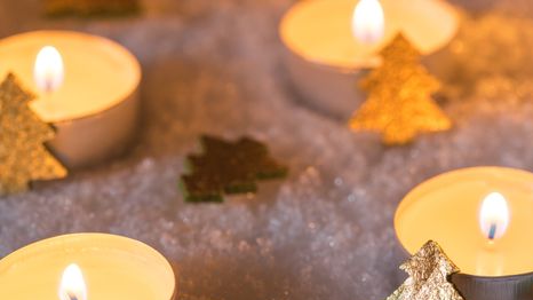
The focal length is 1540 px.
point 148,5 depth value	405 mm.
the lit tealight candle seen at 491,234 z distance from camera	311 mm.
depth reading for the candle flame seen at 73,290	293 mm.
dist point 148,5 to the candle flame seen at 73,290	131 mm.
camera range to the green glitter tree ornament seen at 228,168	340 mm.
